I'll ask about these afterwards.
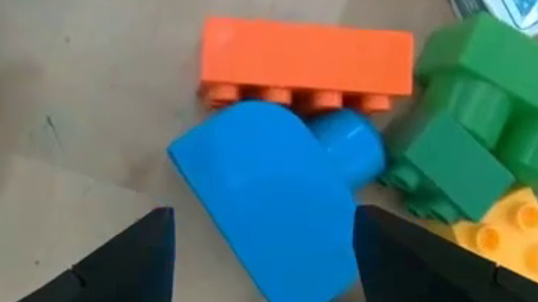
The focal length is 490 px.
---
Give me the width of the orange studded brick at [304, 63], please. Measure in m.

Edge to edge, the orange studded brick at [304, 63] spans 0.027m.

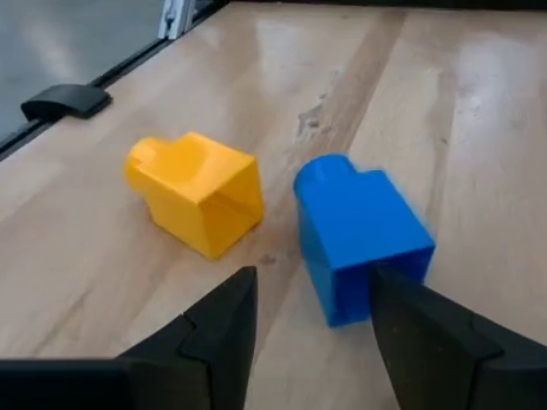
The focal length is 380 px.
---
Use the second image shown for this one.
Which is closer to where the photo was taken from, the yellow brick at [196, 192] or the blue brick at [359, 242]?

The nearer to the camera, of the yellow brick at [196, 192] and the blue brick at [359, 242], is the blue brick.

